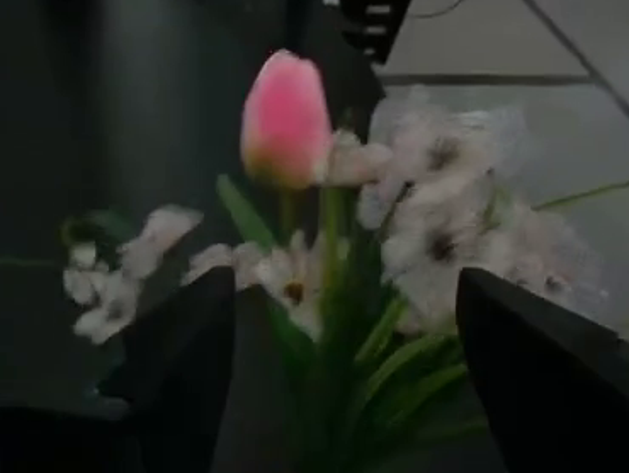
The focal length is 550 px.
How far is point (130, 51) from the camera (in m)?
0.657
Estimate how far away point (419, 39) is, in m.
2.434
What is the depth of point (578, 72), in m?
2.541
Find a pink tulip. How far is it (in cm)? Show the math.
Position in the image: (286, 116)
Edges: (243, 119), (328, 119)
Span in the image = 328 - 243 = 85 px
True span ≈ 2.9 cm
Depth = focal length × true span / span in the image = 550 × 2.9 / 85 = 18.8 cm
